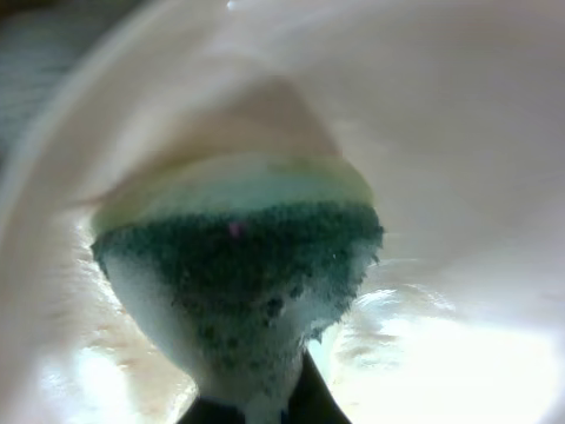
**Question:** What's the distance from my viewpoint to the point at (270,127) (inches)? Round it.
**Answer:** About 3 in.

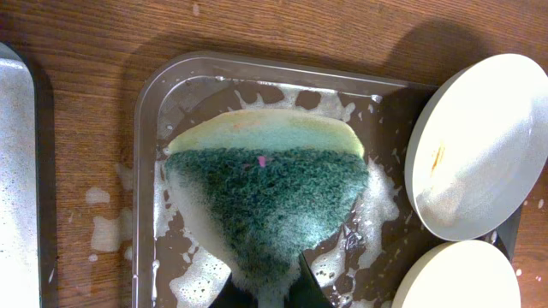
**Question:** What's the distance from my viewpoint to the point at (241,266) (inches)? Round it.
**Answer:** About 3 in.

